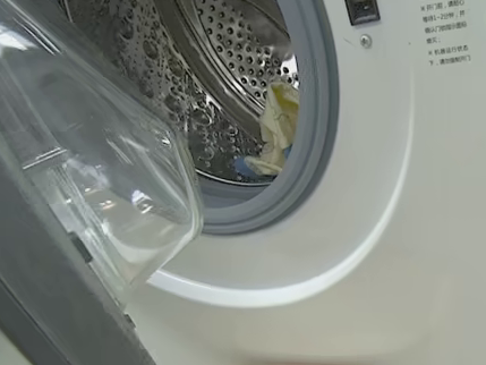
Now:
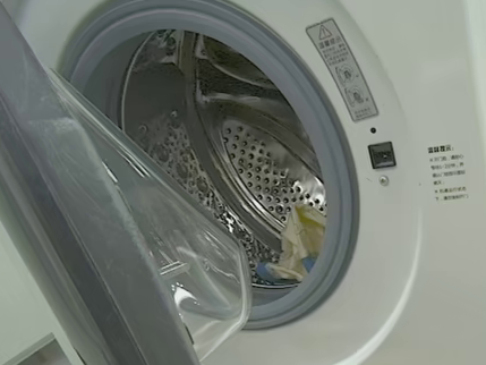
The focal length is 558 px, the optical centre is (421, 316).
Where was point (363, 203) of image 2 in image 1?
[341, 73]
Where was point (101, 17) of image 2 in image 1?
out of view
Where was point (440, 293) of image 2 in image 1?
[438, 188]
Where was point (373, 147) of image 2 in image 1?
out of view
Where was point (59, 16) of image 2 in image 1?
out of view
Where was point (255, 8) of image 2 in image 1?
out of view
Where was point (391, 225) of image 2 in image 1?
[377, 102]
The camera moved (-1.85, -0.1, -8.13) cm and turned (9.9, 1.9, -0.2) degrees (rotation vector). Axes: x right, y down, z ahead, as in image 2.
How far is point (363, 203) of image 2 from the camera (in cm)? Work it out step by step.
Match in image 1: (341, 73)
Lens distortion: small
Without the rotation = (341, 73) rotated by (-9.9, -1.9, 0.2) degrees = (328, 179)
Shift in x = 328 − 363 = -35 px
Pixels from centre = 328 − 421 = -93 px
Depth = (focal length × move right − pixels from centre × move ahead) / shift = (558 × (-1.85) − (-93) × (-8.13)) / (-35) = (-1032.3 − 756.09) / (-35) = -1788.39 / (-35) = 51.1 cm
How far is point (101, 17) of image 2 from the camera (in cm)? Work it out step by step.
Match in image 1: out of view, so can't triangulate
Depth ≈ 48.6 cm
